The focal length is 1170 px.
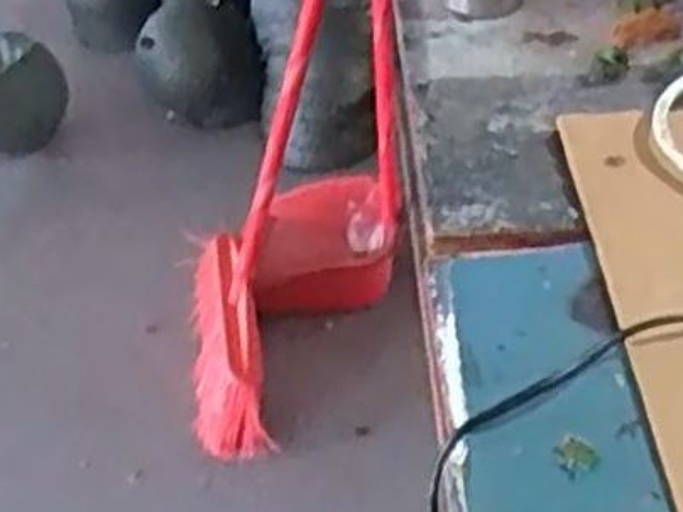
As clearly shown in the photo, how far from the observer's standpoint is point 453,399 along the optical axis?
0.54m

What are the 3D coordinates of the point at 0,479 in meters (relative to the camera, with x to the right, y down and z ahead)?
(-0.452, 0.296, 1.576)

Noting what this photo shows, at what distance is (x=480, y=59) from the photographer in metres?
0.80

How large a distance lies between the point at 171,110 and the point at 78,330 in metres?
0.67

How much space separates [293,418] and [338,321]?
175 millimetres

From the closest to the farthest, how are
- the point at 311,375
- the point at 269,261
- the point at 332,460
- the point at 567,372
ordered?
1. the point at 567,372
2. the point at 332,460
3. the point at 311,375
4. the point at 269,261

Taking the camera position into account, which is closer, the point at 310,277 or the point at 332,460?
the point at 332,460

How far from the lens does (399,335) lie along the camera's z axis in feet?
5.48

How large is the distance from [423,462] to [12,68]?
1.20 meters

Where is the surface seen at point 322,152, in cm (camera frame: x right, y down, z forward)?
(-3.5, -18.8, 213.6)

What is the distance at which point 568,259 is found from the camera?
2.009ft

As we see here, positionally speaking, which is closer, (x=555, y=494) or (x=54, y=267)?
(x=555, y=494)

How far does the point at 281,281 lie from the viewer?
181.1cm

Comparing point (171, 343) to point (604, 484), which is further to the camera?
point (171, 343)

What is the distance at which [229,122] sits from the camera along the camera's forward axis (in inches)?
88.03

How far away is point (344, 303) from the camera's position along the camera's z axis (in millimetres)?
1735

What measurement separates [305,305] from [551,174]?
1.11m

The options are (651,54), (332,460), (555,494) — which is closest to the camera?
(555,494)

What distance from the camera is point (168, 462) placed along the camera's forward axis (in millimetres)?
1539

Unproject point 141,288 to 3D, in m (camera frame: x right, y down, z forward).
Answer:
(-0.304, 0.048, 1.786)

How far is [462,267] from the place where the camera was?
60.6 cm

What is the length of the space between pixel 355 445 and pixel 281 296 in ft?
1.08

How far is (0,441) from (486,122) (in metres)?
1.11
